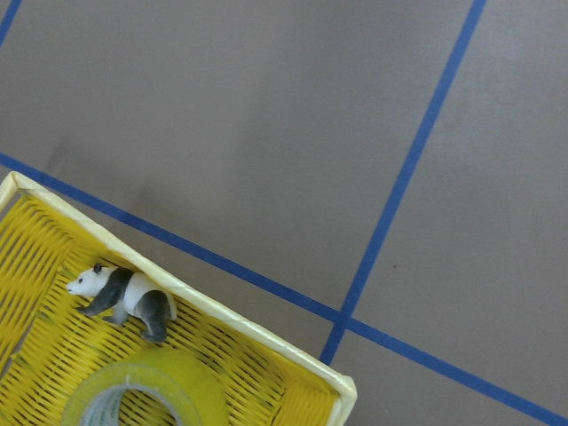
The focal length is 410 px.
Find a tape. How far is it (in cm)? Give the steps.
Location: (166, 373)
Opposite edges: (78, 386), (219, 386)
Apparent size = 219 - 78 = 141 px
Real size ≈ 10.1 cm
Depth = focal length · real size / apparent size = 410 · 10.1 / 141 = 29.4 cm
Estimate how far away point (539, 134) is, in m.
0.331
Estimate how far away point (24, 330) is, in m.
0.347
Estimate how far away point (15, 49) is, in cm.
38.8
